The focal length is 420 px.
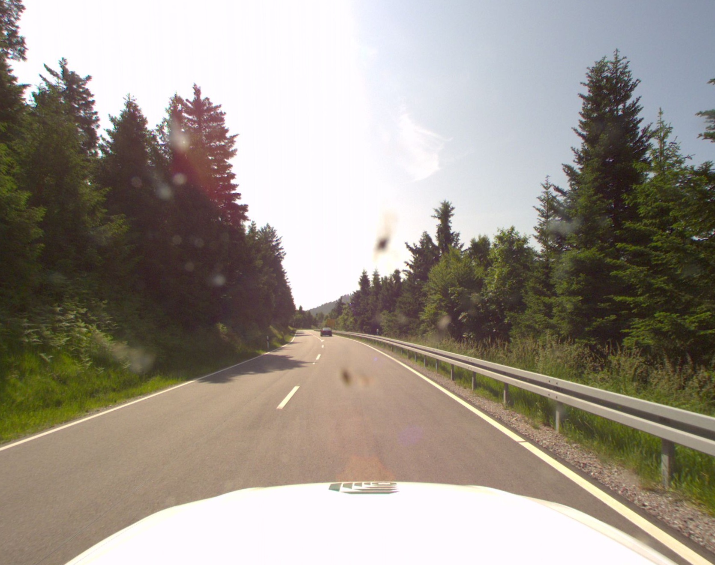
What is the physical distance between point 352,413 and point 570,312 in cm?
1162

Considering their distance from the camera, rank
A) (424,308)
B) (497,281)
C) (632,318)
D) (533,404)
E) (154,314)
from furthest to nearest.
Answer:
(424,308)
(497,281)
(154,314)
(632,318)
(533,404)

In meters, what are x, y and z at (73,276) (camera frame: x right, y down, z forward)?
(-11.64, -0.20, 17.16)

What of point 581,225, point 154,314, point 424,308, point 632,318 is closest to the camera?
point 632,318

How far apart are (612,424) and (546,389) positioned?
117cm

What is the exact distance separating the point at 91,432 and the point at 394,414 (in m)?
4.90

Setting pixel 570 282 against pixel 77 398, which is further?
pixel 570 282

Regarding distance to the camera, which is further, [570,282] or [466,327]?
[466,327]

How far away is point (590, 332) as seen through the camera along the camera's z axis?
14284 mm

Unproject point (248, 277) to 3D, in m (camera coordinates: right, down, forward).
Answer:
(-10.24, -0.29, 39.52)

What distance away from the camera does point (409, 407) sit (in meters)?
7.48

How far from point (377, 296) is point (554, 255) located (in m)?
60.1

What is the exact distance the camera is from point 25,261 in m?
13.3

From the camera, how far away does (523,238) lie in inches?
1172

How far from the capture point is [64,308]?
14.0 metres

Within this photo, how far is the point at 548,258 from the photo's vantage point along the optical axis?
68.8 feet

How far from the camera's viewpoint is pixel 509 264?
30.3 m

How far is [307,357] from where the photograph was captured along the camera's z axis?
68.2ft

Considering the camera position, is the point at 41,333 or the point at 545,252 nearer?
the point at 41,333

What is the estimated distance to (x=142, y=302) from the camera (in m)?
21.0

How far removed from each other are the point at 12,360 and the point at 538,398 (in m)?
11.9

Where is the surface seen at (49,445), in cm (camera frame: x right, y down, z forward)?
(-442, 231, 575)

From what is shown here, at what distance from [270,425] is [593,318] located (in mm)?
14203
